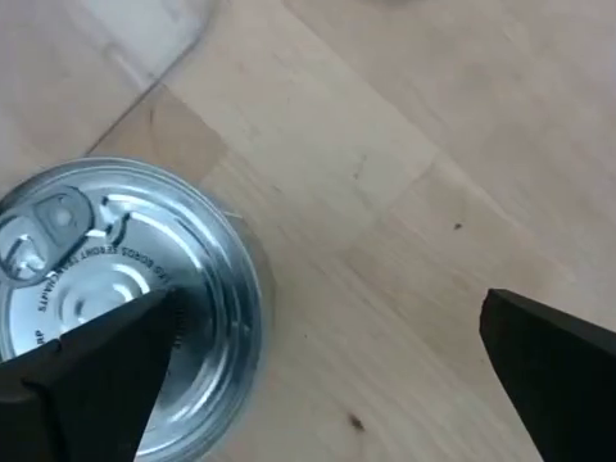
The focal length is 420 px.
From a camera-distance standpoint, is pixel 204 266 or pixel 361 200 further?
pixel 361 200

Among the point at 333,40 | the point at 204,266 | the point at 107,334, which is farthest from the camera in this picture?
the point at 333,40

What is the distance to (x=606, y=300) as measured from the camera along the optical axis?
13.8cm

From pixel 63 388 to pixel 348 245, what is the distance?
0.309 feet

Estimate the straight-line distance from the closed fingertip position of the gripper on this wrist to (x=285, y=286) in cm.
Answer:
3.1

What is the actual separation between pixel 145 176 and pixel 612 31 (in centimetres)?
15.1

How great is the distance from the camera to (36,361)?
0.063 meters

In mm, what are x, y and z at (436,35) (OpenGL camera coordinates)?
(41, 63, -136)

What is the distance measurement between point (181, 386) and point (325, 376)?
49 mm

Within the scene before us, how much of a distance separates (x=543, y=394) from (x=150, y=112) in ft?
0.440

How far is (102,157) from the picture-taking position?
127 mm

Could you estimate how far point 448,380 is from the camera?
0.138 metres

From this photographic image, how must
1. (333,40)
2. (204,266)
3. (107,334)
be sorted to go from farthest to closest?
(333,40), (204,266), (107,334)

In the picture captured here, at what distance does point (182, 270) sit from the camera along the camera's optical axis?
11.2 cm

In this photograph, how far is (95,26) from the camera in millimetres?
137

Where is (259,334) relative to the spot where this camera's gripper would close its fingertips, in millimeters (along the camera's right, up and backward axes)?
(-18, -11, -9)

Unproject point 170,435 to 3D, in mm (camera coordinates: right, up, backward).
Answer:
(-38, -57, -112)

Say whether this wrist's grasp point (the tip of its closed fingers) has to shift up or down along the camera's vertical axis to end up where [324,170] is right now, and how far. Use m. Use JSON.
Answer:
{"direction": "up", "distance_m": 0.039}

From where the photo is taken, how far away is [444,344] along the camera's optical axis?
13.8 centimetres

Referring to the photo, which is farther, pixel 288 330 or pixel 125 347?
pixel 288 330

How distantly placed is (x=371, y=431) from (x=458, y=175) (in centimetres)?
8.9

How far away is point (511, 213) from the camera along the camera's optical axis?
0.137m

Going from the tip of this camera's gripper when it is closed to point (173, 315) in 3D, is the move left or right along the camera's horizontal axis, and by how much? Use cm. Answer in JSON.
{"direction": "left", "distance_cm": 3.8}

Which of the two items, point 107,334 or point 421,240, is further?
point 421,240

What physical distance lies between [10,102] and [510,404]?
197 millimetres

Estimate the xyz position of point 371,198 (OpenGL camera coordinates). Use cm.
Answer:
(2.0, 1.1, -13.7)

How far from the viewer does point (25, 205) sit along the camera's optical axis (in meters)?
0.109
